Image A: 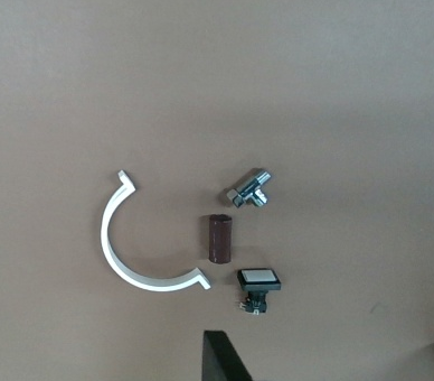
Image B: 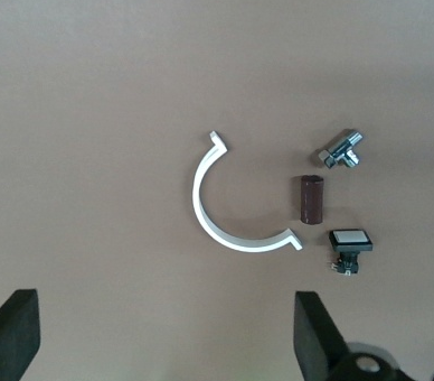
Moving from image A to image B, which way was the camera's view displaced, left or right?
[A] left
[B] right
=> A
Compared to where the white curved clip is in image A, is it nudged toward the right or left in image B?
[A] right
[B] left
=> A
